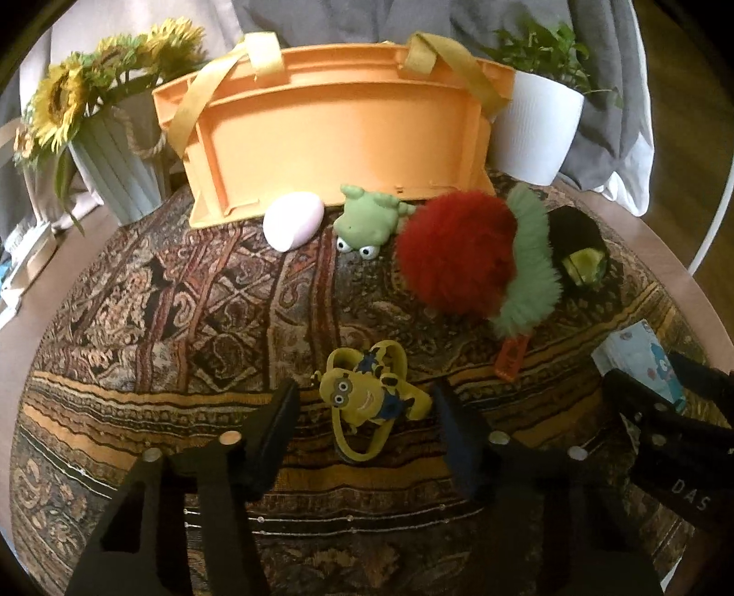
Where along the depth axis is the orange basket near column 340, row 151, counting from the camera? It's 205 mm away.
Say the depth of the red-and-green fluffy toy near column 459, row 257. 128 mm from the camera.
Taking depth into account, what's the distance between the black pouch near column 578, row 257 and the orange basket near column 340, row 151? Just about 188 mm.
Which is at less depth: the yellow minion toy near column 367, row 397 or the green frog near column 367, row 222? That would be the yellow minion toy.
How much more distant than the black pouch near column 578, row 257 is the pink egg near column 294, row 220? Just about 57 mm.
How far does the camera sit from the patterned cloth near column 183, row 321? I'd estimate 154 mm.
